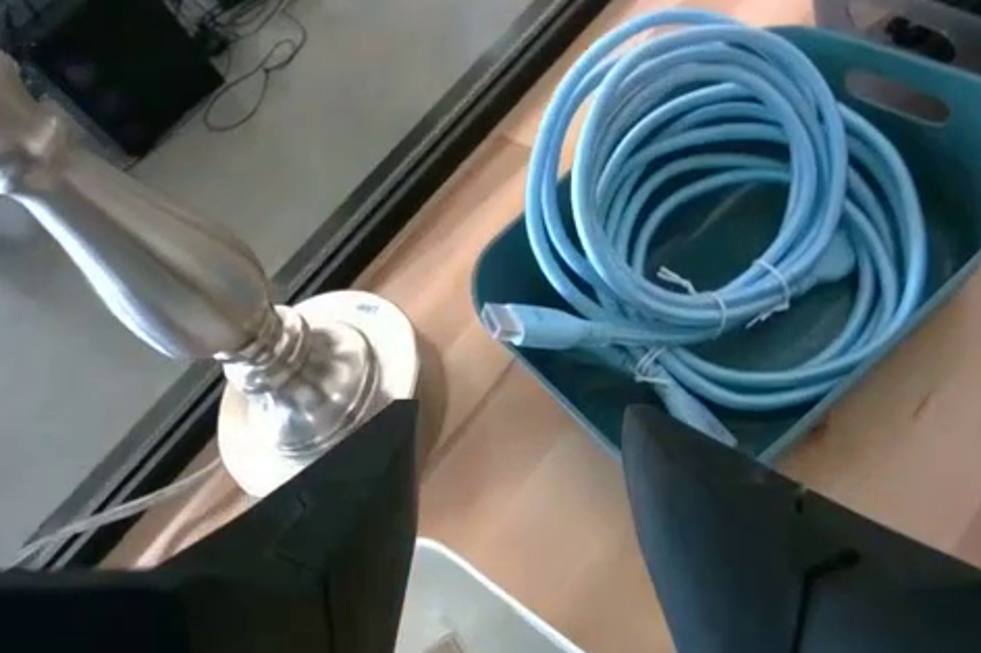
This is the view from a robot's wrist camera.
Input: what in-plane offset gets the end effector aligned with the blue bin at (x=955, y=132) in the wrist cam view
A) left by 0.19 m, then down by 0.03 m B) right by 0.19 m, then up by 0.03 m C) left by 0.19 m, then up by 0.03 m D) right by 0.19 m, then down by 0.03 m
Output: B)
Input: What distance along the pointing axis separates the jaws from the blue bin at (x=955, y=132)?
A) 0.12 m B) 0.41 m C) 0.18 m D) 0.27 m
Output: C)
